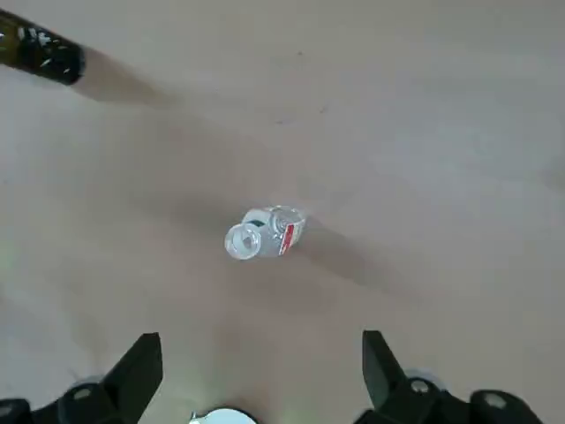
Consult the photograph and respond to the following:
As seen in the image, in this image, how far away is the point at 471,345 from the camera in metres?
0.508

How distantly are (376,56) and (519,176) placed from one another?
0.884 ft

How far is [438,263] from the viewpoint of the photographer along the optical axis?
1.686 feet

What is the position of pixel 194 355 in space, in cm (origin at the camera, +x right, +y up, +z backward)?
(-17.0, -27.1, -65.1)

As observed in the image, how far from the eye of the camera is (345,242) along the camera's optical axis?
21.75 inches

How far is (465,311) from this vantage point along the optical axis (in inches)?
19.98

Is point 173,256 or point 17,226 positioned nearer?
point 173,256

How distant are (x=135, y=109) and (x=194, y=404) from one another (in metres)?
0.580

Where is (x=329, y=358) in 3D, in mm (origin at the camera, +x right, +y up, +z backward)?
(78, -244, -574)

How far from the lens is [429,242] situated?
51.5 cm

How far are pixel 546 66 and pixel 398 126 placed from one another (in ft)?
0.658

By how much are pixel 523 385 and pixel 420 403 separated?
54.8 cm

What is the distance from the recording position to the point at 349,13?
524 mm

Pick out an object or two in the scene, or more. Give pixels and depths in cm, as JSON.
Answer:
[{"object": "drink", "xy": [262, 233], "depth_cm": 40.8}]

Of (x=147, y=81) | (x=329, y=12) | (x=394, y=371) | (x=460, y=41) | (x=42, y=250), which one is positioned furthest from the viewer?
(x=42, y=250)

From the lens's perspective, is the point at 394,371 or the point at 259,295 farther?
the point at 259,295

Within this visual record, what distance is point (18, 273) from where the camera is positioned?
0.769 meters

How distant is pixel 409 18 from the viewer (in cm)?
50.1
